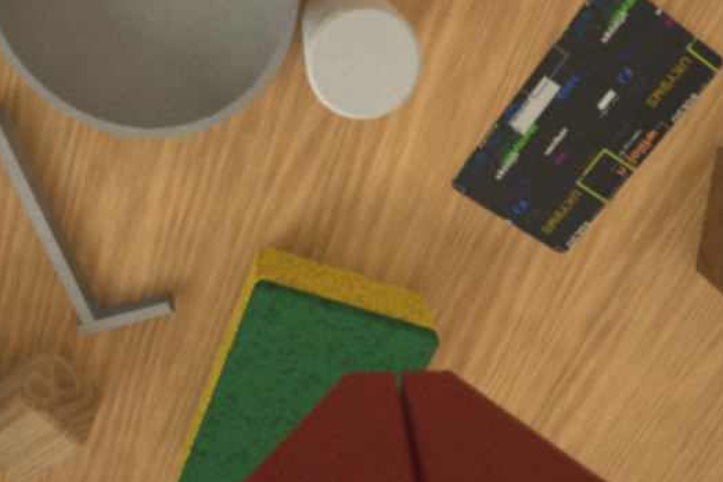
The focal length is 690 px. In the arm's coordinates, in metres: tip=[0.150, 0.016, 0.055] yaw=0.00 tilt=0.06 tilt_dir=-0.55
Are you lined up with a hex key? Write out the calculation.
Hex key: at (57, 237)
Where the gripper would land: (338, 137)
Gap right in the image: about -0.096 m
Gap up in the image: about -0.029 m
Image right, in the arm's axes = (cos(yaw), sin(yaw)) = (cos(0.00), sin(0.00)) = (1.000, 0.000)
Image up, in the arm's axes = (-sin(yaw), cos(yaw)) = (0.000, 1.000)
Move = gap right * image right + gap up * image up = -0.096 * (1.000, 0.000) + (-0.029) * (0.000, 1.000) = (-0.096, -0.029) m
Target = tip + move = (0.150, 0.016) + (-0.096, -0.029) = (0.054, -0.013) m
Distance to move = sqrt((-0.096)^2 + (-0.029)^2) = 0.100 m
Lined up (within 0.02 m)? 0.100 >= 0.02, so no
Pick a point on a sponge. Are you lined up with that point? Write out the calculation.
Sponge: at (291, 364)
Where the gripper would land: (338, 137)
Gap right in the image: about -0.019 m
Gap up in the image: about -0.070 m
Image right, in the arm's axes = (cos(yaw), sin(yaw)) = (cos(0.00), sin(0.00)) = (1.000, 0.000)
Image up, in the arm's axes = (-sin(yaw), cos(yaw)) = (0.000, 1.000)
Move = gap right * image right + gap up * image up = -0.019 * (1.000, 0.000) + (-0.070) * (0.000, 1.000) = (-0.019, -0.070) m
Target = tip + move = (0.150, 0.016) + (-0.019, -0.070) = (0.131, -0.054) m
Distance to move = sqrt((-0.019)^2 + (-0.070)^2) = 0.073 m
Lined up (within 0.02 m)? 0.073 >= 0.02, so no
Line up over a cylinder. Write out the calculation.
Cylinder: at (359, 50)
Where the gripper would land: (338, 137)
Gap right in the image: about 0.002 m
Gap up in the image: about 0.041 m
Image right, in the arm's axes = (cos(yaw), sin(yaw)) = (cos(0.00), sin(0.00)) = (1.000, 0.000)
Image up, in the arm's axes = (-sin(yaw), cos(yaw)) = (0.000, 1.000)
Move = gap right * image right + gap up * image up = 0.002 * (1.000, 0.000) + 0.041 * (0.000, 1.000) = (0.002, 0.041) m
Target = tip + move = (0.150, 0.016) + (0.002, 0.041) = (0.152, 0.057) m
Distance to move = sqrt(0.002^2 + 0.041^2) = 0.041 m
Lined up already (within 0.02 m)? 0.041 >= 0.02, so no
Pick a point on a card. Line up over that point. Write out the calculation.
Card: at (587, 115)
Where the gripper would land: (338, 137)
Gap right in the image: about 0.085 m
Gap up in the image: about 0.005 m
Image right, in the arm's axes = (cos(yaw), sin(yaw)) = (cos(0.00), sin(0.00)) = (1.000, 0.000)
Image up, in the arm's axes = (-sin(yaw), cos(yaw)) = (0.000, 1.000)
Move = gap right * image right + gap up * image up = 0.085 * (1.000, 0.000) + 0.005 * (0.000, 1.000) = (0.085, 0.005) m
Target = tip + move = (0.150, 0.016) + (0.085, 0.005) = (0.235, 0.021) m
Distance to move = sqrt(0.085^2 + 0.005^2) = 0.085 m
Lined up already (within 0.02 m)? 0.085 >= 0.02, so no
